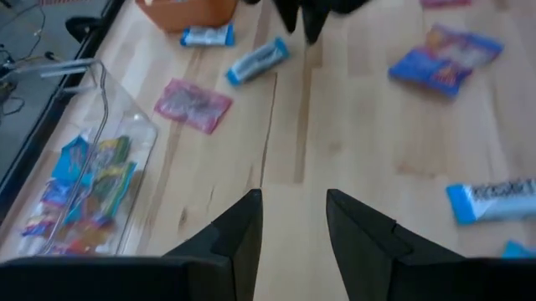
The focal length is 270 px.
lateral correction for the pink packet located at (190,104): Left
